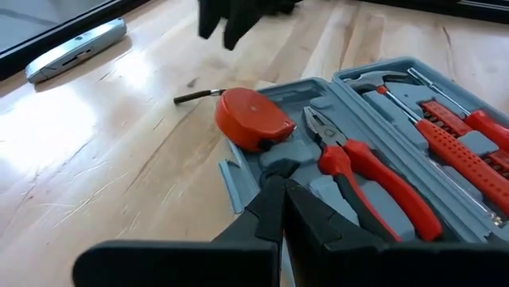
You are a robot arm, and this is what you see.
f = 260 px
> Estimate the distance from the camera to the red round tape measure at [253, 123]. In meters, please. Number only.
0.213
> Am I right that the red round tape measure at [253, 123] is wider than 0.1 m? (Y/N)
N
